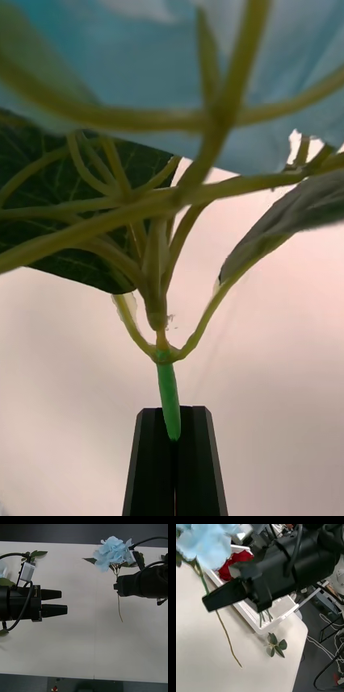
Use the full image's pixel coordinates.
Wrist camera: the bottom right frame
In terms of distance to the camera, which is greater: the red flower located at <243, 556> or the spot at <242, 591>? The red flower located at <243, 556> lies farther out.
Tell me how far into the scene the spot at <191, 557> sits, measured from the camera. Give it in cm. 19cm or so.
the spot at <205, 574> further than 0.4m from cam Yep
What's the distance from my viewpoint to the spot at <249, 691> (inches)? 20in or so.
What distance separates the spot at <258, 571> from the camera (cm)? Somewhere near 24cm.
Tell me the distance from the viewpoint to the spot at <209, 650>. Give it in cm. Around 51cm.
